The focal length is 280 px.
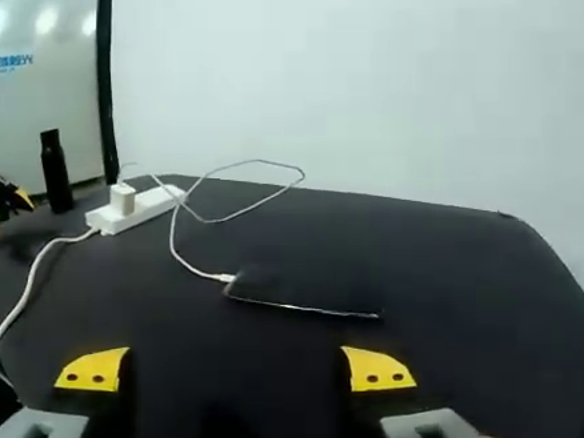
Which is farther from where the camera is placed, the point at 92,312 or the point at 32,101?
the point at 32,101

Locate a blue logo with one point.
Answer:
(6,63)

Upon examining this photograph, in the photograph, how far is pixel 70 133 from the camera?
79.0cm

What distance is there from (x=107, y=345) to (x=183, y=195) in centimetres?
41.7

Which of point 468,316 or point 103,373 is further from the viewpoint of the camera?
point 468,316

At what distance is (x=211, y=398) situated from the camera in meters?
0.160

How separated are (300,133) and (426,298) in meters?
0.517

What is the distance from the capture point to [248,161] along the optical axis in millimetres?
763

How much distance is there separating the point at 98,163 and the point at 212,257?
3.099ft

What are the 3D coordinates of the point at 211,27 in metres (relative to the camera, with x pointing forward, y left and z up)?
(0.649, 0.205, 0.557)

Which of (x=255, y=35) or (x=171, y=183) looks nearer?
(x=255, y=35)

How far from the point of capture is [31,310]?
202mm

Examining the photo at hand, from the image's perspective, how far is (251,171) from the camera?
0.771 meters

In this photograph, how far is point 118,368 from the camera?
72 millimetres

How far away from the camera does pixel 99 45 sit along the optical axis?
781 mm

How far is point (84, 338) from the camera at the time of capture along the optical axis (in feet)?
0.621

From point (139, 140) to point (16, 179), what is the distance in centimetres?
50.1

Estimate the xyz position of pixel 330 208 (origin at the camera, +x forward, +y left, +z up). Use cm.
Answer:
(55.9, -7.6, 2.1)
